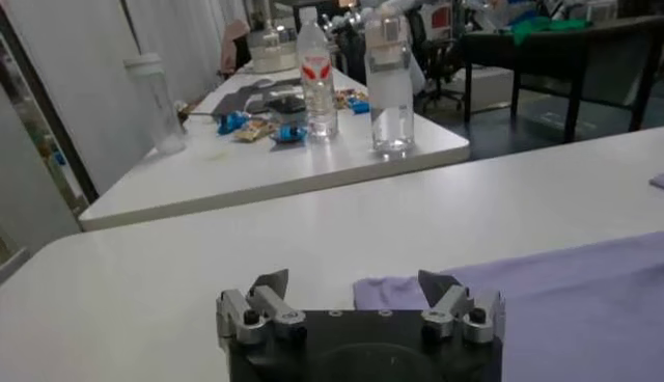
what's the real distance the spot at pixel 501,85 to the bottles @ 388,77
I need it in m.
4.124 m
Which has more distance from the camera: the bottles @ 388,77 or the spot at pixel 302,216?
the bottles @ 388,77
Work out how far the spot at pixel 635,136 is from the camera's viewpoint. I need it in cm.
46.2 cm
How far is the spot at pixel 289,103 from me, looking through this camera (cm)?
87.2 cm
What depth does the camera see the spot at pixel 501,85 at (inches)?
156.7 in
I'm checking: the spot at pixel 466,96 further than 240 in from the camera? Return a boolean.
false
